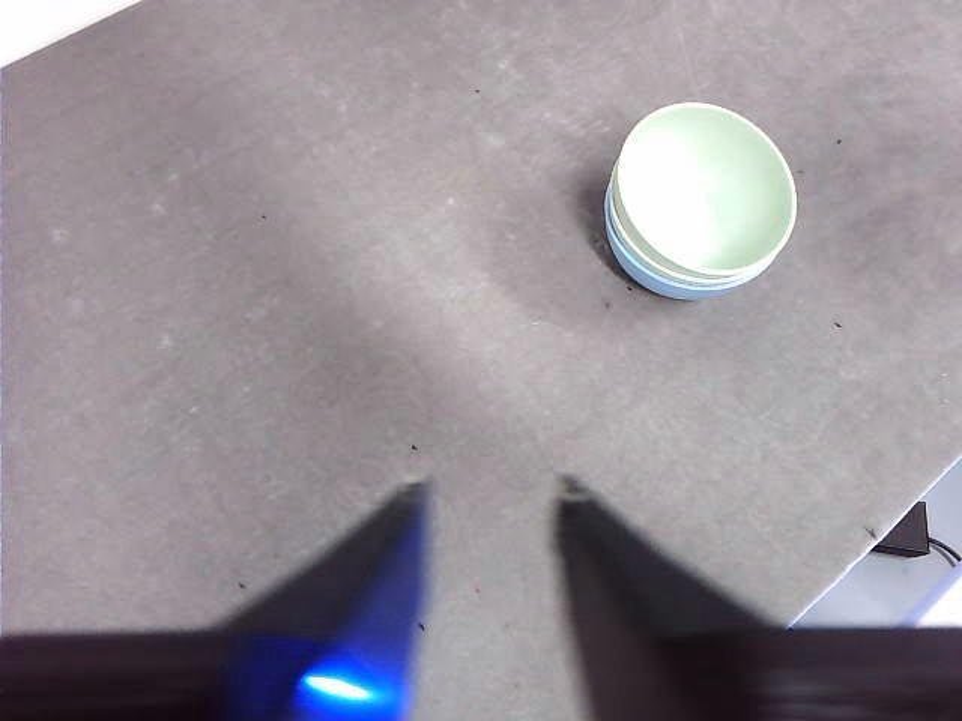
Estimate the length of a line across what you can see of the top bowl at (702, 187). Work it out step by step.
Real size ≈ 14.1 cm
Edges: (624, 144), (788, 236)
Apparent size = √((788 − 624)² + (236 − 144)²) = 188 px
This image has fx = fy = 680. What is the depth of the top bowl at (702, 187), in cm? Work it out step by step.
Depth = focal length × real size / apparent size = 680 × 14.1 / 188 = 51.0 cm
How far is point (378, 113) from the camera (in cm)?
62.8
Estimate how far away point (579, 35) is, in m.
0.672
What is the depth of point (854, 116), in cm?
64.0
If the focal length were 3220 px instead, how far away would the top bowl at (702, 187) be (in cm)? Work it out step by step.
Depth = focal length × real size / apparent size = 3220 × 14.1 / 188 = 241.5 cm
